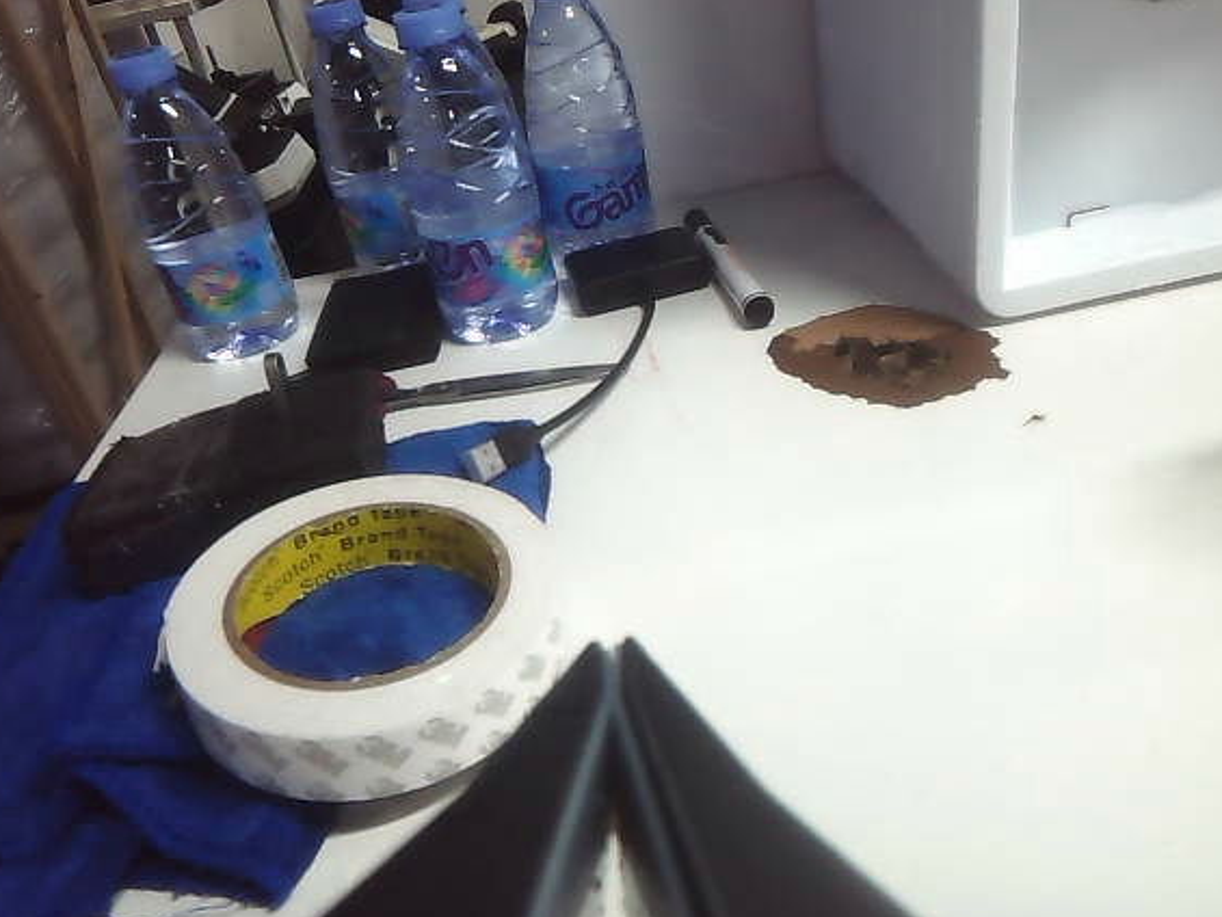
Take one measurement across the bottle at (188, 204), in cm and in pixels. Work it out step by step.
Actual size ≈ 6.1 cm
Edge pixels: (142, 222), (249, 181)
Size in pixels = sqrt((249 - 142)^2 + (222 - 181)^2) = 115 px
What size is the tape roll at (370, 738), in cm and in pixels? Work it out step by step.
Actual size ≈ 11.0 cm
Edge pixels: (173, 672), (553, 608)
Size in pixels = sqrt((553 - 173)^2 + (672 - 608)^2) = 385 px
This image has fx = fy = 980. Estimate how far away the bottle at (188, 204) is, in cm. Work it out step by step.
Depth = focal length * actual size / size in pixels = 980 * 6.1 / 115 = 52.0 cm
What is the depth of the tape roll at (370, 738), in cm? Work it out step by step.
Depth = focal length * actual size / size in pixels = 980 * 11.0 / 385 = 28.0 cm
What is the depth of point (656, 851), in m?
0.071
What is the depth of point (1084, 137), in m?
0.434
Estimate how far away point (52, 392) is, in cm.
195.6
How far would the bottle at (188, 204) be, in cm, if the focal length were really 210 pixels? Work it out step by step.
Depth = focal length * actual size / size in pixels = 210 * 6.1 / 115 = 11.1 cm
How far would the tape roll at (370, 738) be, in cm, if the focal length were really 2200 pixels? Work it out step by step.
Depth = focal length * actual size / size in pixels = 2200 * 11.0 / 385 = 62.9 cm
